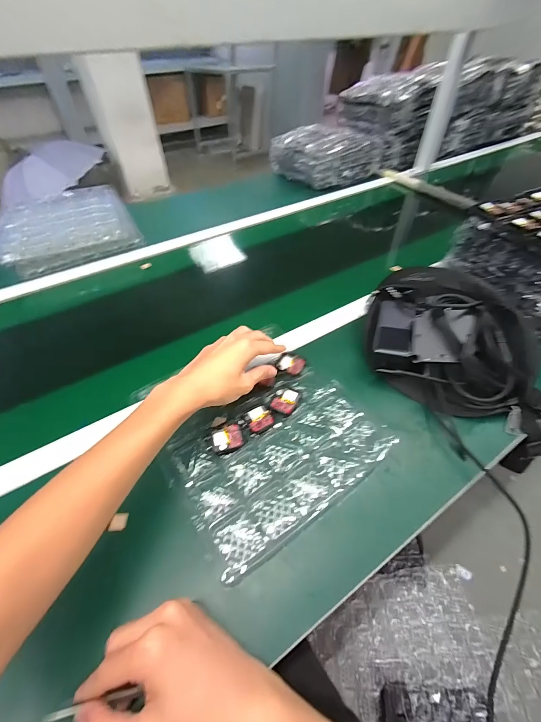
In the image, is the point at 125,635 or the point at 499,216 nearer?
the point at 125,635

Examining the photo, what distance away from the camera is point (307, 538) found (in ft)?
1.108

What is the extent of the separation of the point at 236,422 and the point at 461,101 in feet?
4.873

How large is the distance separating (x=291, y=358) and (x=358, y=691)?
0.861 meters

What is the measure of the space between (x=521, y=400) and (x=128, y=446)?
50.4 centimetres

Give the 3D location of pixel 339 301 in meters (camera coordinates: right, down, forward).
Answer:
(0.145, -0.125, 0.639)

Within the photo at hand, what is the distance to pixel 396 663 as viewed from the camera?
74.5 cm

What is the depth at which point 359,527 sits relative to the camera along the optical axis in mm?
348

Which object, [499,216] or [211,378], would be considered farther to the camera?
[499,216]

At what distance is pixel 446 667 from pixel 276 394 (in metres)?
0.870

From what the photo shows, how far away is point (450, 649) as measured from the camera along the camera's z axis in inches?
30.06

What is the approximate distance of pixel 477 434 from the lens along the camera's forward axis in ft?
1.352

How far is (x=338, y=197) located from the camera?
102.4 centimetres

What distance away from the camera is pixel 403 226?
1.253 m

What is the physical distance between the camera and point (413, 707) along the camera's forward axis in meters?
0.692

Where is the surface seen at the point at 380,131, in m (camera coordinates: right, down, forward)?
(0.375, -0.781, 1.034)

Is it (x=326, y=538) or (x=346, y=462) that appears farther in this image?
(x=346, y=462)

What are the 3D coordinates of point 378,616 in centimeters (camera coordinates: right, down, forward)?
(28.6, 67.7, 80.6)

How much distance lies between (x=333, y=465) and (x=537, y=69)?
71.98 inches

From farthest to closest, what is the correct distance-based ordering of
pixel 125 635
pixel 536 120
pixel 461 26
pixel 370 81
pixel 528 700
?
pixel 536 120 > pixel 370 81 > pixel 528 700 > pixel 461 26 > pixel 125 635

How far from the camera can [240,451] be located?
1.299ft

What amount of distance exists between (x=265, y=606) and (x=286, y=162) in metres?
1.164

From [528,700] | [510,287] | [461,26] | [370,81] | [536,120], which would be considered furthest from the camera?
[536,120]
